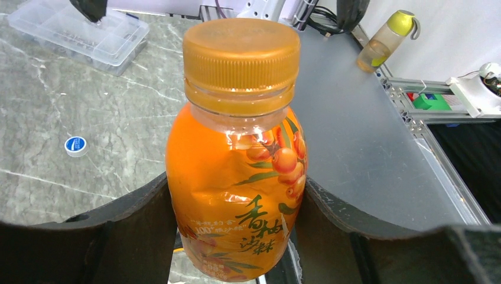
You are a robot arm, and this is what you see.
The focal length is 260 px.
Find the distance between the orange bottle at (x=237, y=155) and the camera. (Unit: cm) 8.8
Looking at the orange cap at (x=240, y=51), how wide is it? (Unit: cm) 3.6
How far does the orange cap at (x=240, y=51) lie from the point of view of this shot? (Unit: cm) 7.3
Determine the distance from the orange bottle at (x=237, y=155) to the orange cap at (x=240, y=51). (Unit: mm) 34
